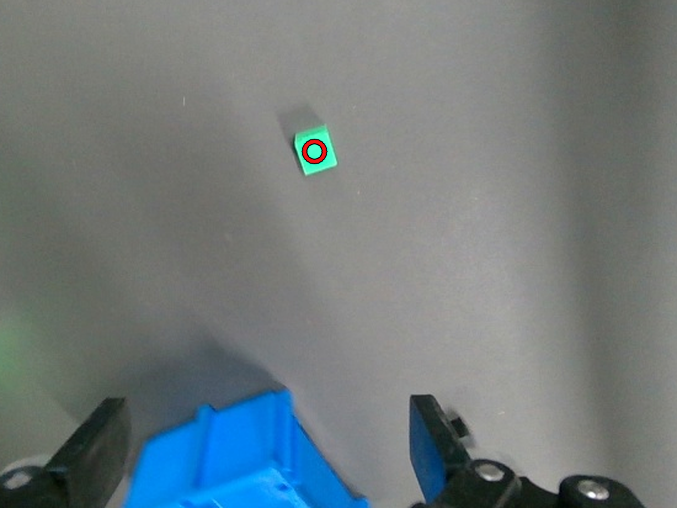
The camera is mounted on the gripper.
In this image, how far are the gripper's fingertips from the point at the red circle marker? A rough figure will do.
About 372 millimeters.
